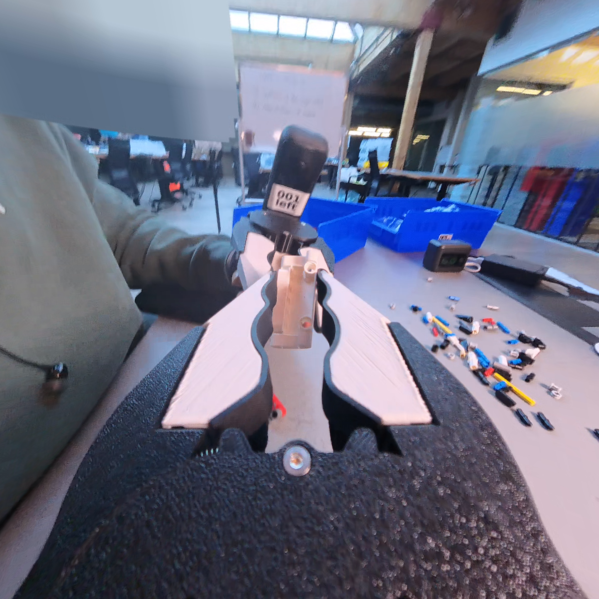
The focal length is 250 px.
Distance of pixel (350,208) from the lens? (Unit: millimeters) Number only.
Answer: 658
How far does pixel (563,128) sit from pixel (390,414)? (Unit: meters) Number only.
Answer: 5.539
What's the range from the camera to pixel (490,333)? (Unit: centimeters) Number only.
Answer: 34.6
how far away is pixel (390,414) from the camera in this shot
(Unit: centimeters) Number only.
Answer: 6.5
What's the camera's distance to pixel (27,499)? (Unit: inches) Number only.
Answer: 6.4
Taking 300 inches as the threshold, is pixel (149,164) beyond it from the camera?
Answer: No.
